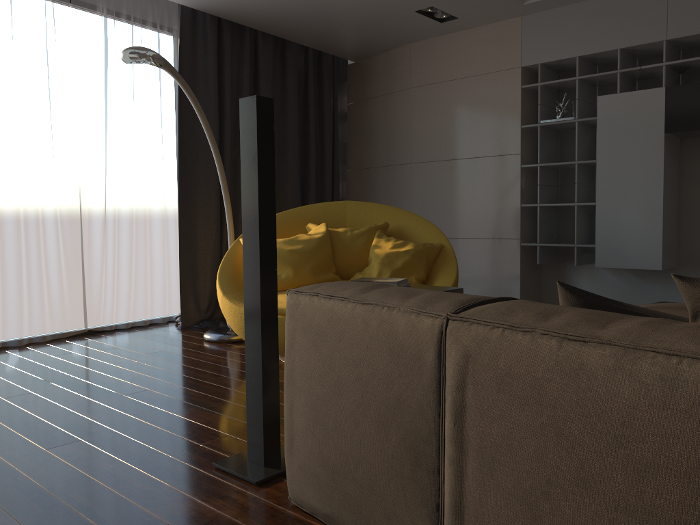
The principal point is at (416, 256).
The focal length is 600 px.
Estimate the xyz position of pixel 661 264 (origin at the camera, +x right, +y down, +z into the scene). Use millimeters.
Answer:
(1738, 59, 4261)

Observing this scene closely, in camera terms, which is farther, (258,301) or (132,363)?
(132,363)

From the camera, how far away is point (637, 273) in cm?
475

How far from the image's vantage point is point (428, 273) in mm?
3894

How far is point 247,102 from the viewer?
2009mm

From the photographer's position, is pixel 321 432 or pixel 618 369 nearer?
pixel 618 369

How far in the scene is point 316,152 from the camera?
20.1 ft

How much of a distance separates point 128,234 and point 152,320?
76 centimetres

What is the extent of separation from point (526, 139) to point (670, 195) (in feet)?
4.06

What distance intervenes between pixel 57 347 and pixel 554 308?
4035 millimetres

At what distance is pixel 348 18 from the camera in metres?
4.90

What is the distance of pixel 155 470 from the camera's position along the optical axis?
6.78 feet

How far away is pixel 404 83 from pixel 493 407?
16.2 feet

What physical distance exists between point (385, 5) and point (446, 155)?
1375 mm

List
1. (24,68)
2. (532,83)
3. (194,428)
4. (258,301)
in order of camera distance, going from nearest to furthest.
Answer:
1. (258,301)
2. (194,428)
3. (24,68)
4. (532,83)

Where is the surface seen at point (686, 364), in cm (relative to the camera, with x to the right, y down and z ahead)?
(39, 16, 88)

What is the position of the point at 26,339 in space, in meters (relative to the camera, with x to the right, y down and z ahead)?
(-2.71, 0.58, 4.18)

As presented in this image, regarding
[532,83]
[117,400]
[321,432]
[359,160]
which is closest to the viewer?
[321,432]

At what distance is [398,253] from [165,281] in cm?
235

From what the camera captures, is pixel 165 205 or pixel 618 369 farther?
pixel 165 205

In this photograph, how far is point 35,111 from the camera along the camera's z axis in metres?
4.21

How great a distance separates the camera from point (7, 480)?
199cm

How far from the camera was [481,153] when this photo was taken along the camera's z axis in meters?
5.15
